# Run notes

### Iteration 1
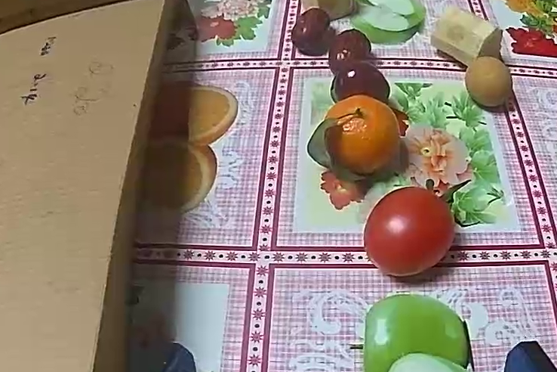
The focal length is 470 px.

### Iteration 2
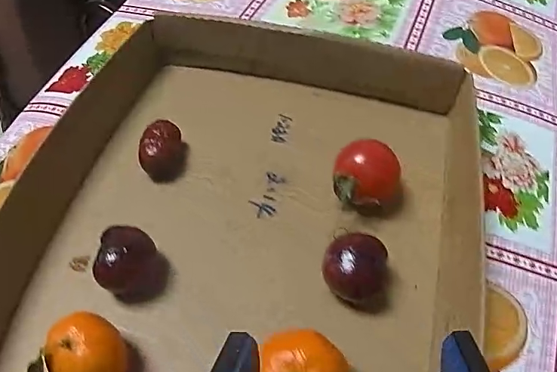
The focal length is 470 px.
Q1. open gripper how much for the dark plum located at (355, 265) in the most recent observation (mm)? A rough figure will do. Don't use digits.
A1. twenty-eight millimetres

